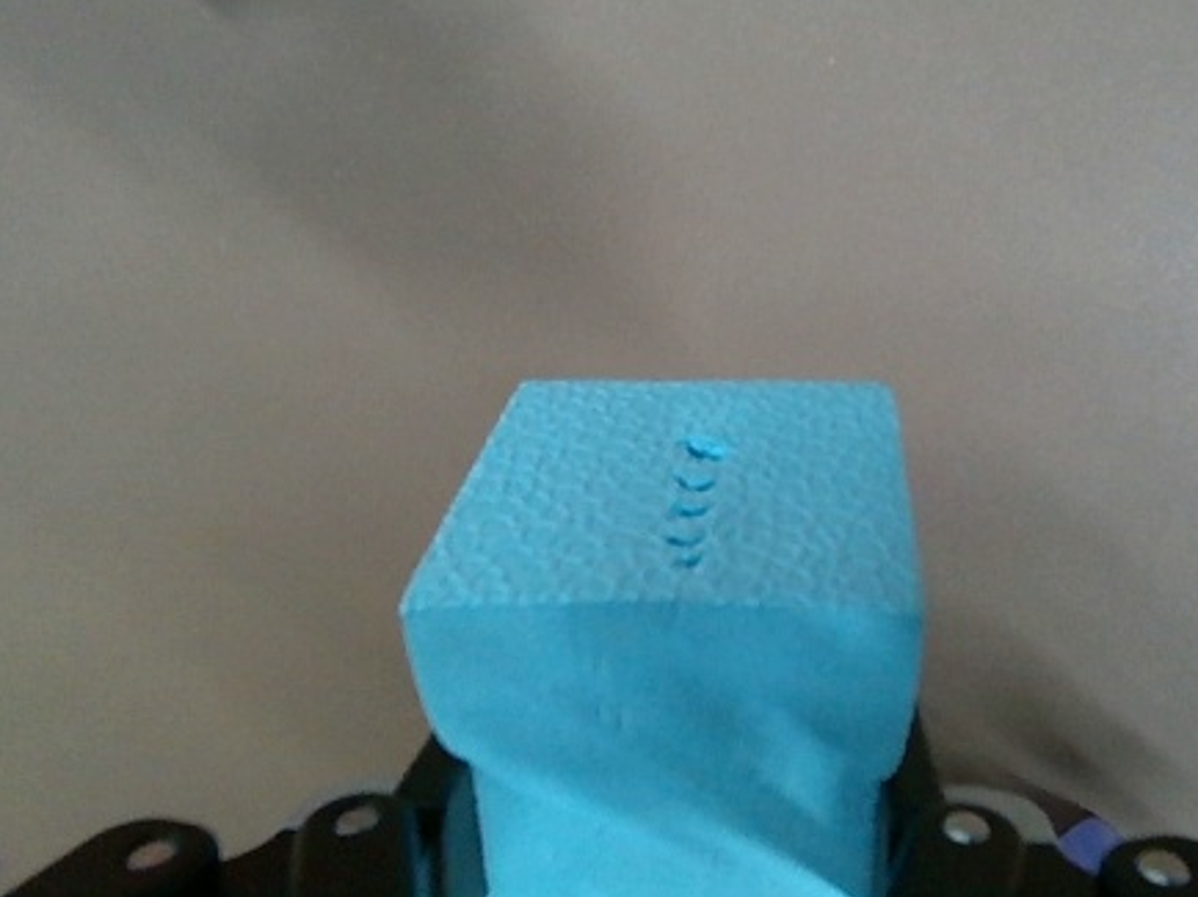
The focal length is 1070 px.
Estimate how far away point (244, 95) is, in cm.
31.3
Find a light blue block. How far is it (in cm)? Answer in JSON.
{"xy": [666, 594], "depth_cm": 11.6}
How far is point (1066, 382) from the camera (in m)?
0.317
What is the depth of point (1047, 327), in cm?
31.2
